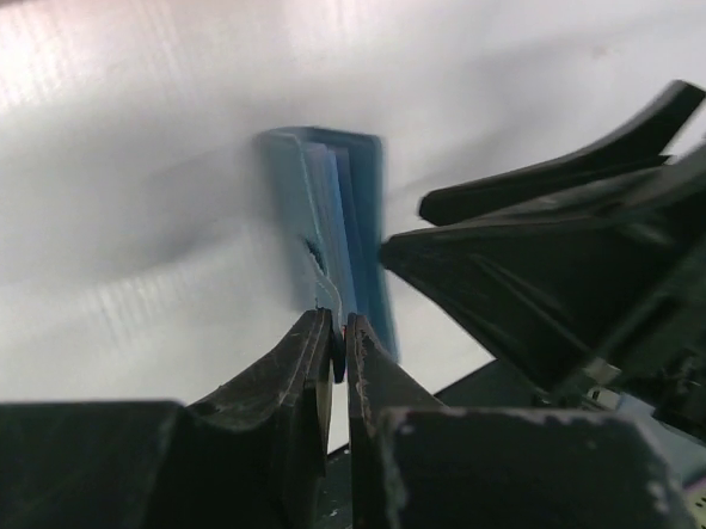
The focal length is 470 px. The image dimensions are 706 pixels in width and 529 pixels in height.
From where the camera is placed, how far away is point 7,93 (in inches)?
6.83

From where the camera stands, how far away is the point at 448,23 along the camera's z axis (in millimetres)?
261

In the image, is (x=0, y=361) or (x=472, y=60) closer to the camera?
(x=0, y=361)

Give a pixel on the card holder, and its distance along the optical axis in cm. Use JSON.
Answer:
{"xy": [324, 215], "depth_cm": 17.8}

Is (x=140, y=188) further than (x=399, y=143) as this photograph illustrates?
No

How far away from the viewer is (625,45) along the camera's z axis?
1.114ft

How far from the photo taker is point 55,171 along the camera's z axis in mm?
187

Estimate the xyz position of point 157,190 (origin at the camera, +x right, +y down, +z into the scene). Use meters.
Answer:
(-0.088, -0.033, 0.209)

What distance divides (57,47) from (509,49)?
242 millimetres

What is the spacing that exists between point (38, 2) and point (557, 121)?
30.1 cm

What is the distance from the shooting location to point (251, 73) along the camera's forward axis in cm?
21.6

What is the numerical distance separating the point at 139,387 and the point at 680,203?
9.21 inches

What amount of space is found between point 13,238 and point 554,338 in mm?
212

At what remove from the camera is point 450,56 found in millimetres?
267

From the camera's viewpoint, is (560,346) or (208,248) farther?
(208,248)

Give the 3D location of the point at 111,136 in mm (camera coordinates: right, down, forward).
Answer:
(-101, -53, 194)

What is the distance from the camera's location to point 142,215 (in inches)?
8.20

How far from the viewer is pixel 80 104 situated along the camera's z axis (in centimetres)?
18.6
